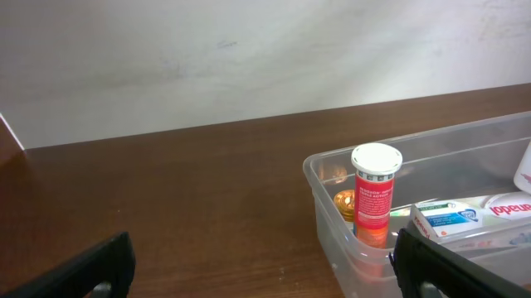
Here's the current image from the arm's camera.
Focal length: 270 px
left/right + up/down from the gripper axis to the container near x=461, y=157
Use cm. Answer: You'd move 23.6 cm to the right and 7.9 cm down.
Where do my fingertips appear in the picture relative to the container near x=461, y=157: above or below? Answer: The fingertips appear below the container near x=461, y=157 in the picture.
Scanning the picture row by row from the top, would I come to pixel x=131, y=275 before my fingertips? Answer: No.
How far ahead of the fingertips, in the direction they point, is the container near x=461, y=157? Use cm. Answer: Still 21.6 cm.
